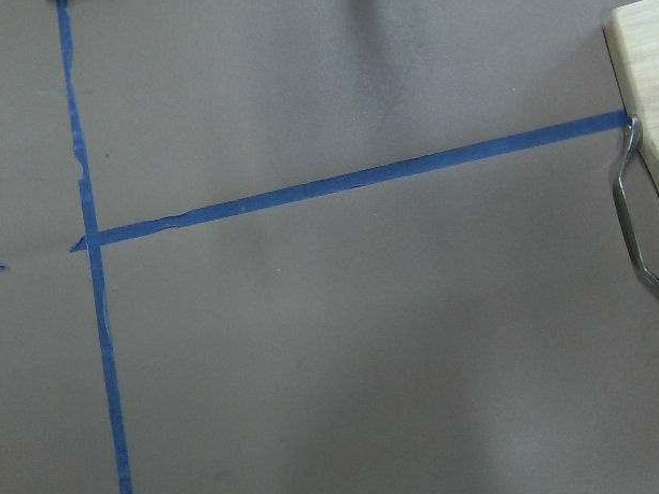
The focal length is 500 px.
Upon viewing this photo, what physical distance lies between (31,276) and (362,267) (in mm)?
241

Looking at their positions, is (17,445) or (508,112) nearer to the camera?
(508,112)

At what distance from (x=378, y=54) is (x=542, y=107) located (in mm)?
107

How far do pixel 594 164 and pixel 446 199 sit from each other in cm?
8.8

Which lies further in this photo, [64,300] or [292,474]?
[64,300]

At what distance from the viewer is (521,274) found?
299 mm

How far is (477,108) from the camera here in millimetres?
310

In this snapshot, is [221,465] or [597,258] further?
[221,465]

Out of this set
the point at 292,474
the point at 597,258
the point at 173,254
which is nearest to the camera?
the point at 597,258

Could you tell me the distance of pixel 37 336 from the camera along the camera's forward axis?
35.6cm

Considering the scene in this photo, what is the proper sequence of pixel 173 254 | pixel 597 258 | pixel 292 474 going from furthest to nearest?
pixel 173 254 → pixel 292 474 → pixel 597 258

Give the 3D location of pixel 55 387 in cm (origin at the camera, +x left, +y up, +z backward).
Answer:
(19.4, -10.0, -35.0)

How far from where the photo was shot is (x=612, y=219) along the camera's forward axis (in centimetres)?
29.2

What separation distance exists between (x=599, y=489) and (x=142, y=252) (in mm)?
320

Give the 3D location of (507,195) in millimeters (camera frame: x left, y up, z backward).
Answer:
(-108, 31, -303)

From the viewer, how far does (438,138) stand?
313mm

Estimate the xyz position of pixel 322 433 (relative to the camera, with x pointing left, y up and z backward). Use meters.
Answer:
(0.004, -0.118, -0.314)

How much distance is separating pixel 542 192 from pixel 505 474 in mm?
169

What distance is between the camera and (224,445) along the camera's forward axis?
1.066 ft

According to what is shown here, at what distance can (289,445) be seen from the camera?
31.7 cm

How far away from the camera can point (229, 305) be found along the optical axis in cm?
33.1

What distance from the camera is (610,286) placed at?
28.9 cm

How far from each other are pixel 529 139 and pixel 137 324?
283mm
